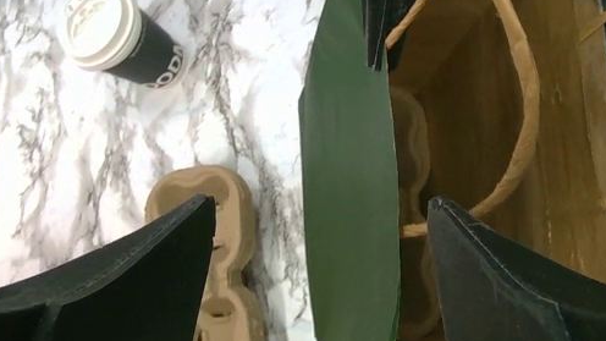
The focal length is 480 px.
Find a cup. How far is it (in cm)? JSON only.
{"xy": [108, 34], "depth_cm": 45.9}
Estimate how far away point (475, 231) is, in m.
0.110
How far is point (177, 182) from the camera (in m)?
0.462
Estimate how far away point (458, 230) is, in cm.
11.5
